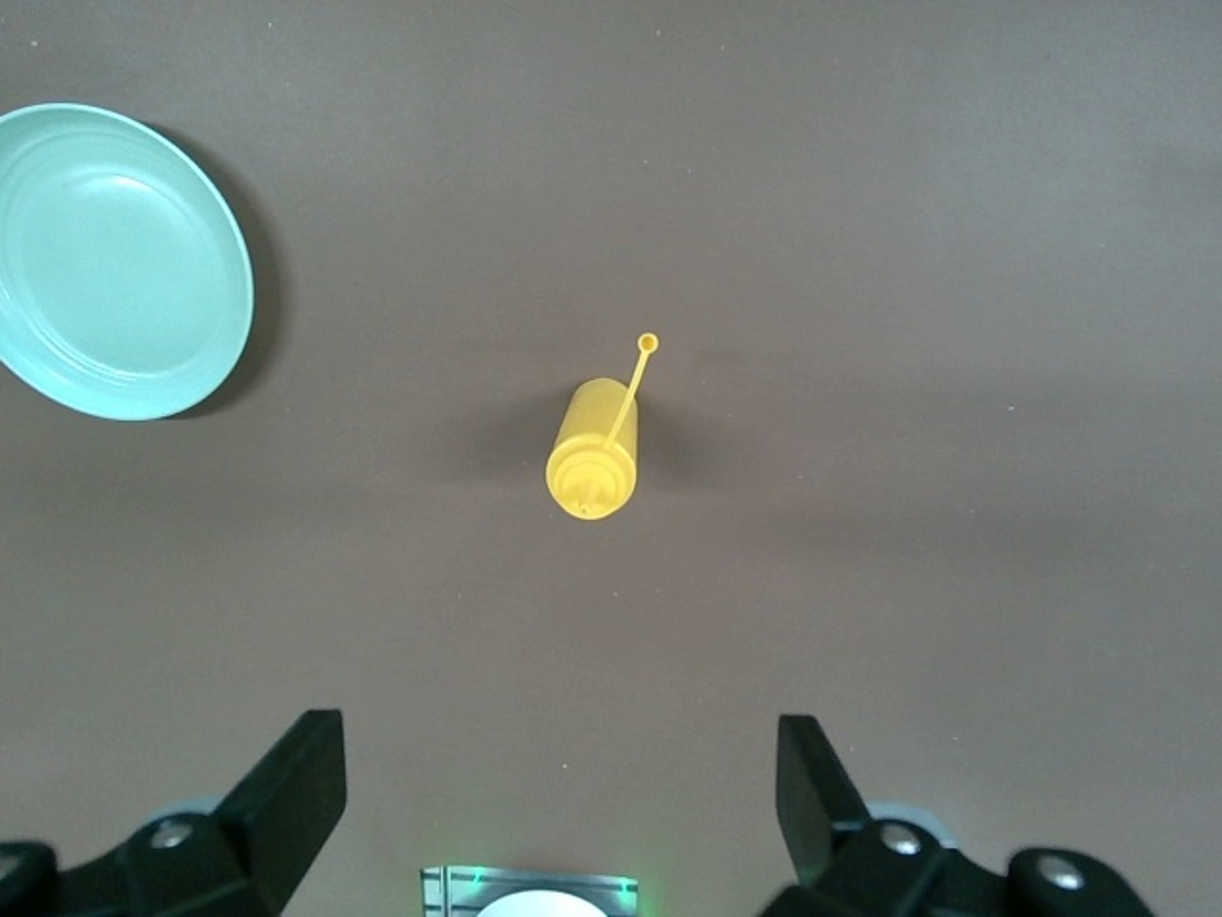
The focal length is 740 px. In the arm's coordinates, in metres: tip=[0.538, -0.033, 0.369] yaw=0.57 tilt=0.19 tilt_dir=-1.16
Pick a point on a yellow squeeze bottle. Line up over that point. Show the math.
Yellow squeeze bottle: pixel (592, 467)
Spot straight below the gripper: (601, 456)
Error right in the image: about -0.004 m
Error up in the image: about -0.005 m
Image right, in the arm's axes = (cos(yaw), sin(yaw)) = (cos(0.57), sin(0.57)) = (0.842, 0.540)
Image up, in the arm's axes = (-sin(yaw), cos(yaw)) = (-0.540, 0.842)
Move = error right * image right + error up * image up = -0.004 * (0.842, 0.540) + (-0.005) * (-0.540, 0.842) = (-0.001, -0.006) m
Target = tip + move = (0.538, -0.033) + (-0.001, -0.006) = (0.537, -0.039) m
Length of the move = sqrt((-0.001)^2 + (-0.006)^2) = 0.006 m
Already lined up (within 0.02 m)? 0.006 < 0.02, so yes
